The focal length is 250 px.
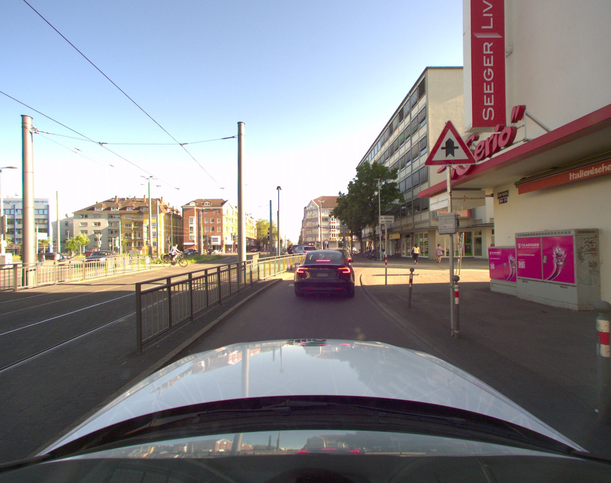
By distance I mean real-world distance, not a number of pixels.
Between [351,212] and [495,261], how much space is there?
21.4 metres

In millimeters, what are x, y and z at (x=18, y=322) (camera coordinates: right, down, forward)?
(-5720, 1592, 4797)

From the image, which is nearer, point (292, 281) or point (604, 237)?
point (604, 237)

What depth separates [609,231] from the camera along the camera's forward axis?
507cm

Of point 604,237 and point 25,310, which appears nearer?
point 604,237

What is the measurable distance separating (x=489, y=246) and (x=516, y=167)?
101 inches

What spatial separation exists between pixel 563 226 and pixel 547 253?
814mm

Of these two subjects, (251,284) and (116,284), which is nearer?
(251,284)

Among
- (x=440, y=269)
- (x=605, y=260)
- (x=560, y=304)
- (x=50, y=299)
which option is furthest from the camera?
(x=440, y=269)

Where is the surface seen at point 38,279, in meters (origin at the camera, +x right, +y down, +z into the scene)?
(-10.03, 1.42, 9.09)

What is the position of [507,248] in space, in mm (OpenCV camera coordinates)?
(5778, 206, 7069)

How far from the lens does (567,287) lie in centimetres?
537

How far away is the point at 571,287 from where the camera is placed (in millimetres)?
5303

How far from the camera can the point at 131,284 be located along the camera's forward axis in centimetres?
995

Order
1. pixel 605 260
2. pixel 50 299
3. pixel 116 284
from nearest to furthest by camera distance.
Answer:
pixel 605 260, pixel 50 299, pixel 116 284

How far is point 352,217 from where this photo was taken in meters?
29.2

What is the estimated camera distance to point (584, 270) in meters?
5.28

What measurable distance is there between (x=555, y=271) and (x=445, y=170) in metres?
4.13

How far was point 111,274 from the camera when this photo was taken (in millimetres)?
12924

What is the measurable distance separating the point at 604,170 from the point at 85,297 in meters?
13.1

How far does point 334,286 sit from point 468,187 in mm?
5584

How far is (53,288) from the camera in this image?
902 centimetres

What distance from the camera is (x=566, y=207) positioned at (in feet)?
19.3
